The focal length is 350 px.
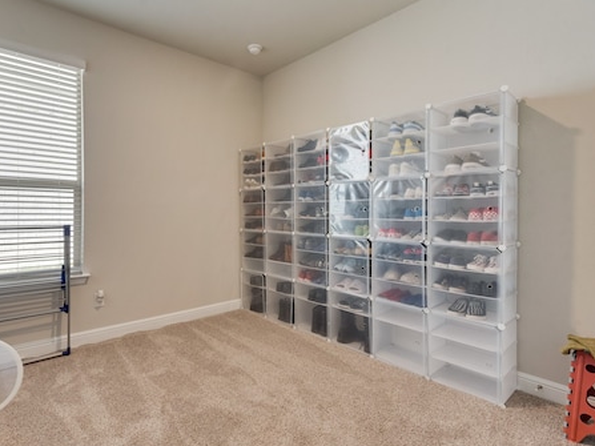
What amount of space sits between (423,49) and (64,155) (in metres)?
2.89

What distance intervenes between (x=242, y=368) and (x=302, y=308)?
989mm

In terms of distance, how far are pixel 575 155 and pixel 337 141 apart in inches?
58.0

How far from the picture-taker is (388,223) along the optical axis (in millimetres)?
2732

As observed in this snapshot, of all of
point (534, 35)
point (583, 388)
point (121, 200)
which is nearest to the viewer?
point (583, 388)

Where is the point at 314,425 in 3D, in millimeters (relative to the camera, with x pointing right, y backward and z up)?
(71, -1835, -1025)

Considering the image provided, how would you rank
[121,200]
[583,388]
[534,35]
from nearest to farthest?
1. [583,388]
2. [534,35]
3. [121,200]

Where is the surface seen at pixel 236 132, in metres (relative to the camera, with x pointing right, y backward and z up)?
(-0.69, -3.73, 1.00)

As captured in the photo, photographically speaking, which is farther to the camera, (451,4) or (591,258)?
(451,4)

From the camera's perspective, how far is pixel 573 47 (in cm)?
216

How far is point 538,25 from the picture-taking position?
225 cm

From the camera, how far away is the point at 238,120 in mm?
3745

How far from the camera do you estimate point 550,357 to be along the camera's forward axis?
2293 mm

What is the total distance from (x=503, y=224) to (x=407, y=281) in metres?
0.70

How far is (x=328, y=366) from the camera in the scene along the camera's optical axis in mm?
2508

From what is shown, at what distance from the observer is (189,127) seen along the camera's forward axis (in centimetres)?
330

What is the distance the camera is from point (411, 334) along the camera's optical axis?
2.82m

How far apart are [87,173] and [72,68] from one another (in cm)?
84

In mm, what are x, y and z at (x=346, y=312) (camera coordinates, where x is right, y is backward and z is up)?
(373, -2927, -717)

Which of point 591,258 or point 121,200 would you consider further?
point 121,200

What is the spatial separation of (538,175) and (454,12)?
127 cm

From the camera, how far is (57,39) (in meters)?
2.41

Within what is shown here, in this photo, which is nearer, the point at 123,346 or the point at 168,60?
the point at 123,346
